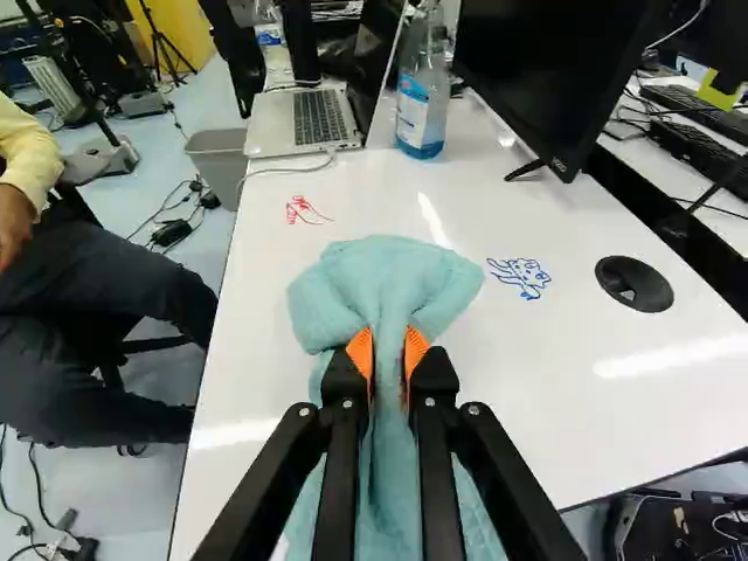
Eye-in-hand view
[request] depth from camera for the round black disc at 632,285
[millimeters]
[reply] 339 millimeters.
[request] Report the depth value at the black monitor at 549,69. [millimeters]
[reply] 402 millimeters.
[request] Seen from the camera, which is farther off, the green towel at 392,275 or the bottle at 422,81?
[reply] The bottle.
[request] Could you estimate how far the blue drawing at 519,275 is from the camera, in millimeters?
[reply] 352 millimeters.
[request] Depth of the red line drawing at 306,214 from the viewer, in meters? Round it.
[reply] 0.43 meters.
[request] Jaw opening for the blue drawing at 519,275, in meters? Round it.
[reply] 0.07 meters.
